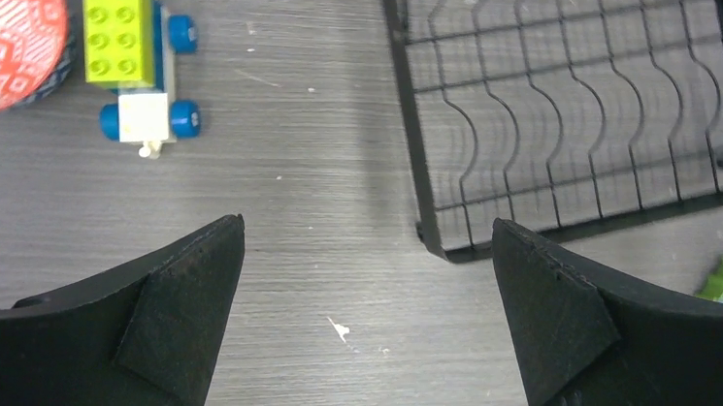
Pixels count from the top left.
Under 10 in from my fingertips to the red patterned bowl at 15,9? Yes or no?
no

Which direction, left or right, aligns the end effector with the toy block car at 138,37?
left

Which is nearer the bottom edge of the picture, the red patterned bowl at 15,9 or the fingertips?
the fingertips

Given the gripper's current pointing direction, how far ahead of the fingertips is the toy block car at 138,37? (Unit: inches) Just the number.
5.7

